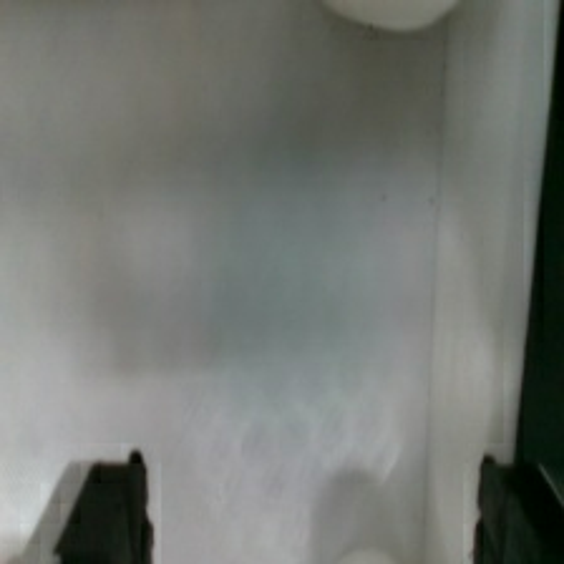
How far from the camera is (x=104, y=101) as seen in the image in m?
0.090

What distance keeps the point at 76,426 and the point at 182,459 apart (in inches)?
1.08

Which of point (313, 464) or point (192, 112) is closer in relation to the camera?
point (192, 112)

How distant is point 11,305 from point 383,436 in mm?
99

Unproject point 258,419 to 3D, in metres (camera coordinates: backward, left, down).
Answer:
(-0.110, 0.008, 0.022)

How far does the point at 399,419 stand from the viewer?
113 mm

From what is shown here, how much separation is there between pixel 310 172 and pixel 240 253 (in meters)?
0.021

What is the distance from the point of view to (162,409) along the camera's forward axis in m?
0.106

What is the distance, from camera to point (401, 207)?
0.101 metres

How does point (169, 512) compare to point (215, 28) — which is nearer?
point (215, 28)

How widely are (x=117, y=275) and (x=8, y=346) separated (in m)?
0.028

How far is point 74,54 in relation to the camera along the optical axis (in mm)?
87

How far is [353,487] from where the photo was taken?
117mm

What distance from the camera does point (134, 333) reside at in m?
0.101

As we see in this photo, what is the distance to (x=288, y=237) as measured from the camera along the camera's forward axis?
0.100 m

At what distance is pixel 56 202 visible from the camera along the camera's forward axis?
0.301 feet

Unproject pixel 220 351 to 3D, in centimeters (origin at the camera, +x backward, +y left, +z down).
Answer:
(-10.4, 1.7, 1.1)

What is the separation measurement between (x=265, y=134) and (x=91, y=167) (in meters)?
0.040

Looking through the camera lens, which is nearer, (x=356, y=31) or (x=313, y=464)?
(x=356, y=31)

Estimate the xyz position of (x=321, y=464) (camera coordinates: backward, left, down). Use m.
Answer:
(-0.115, -0.010, 0.030)

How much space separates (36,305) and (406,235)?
92mm
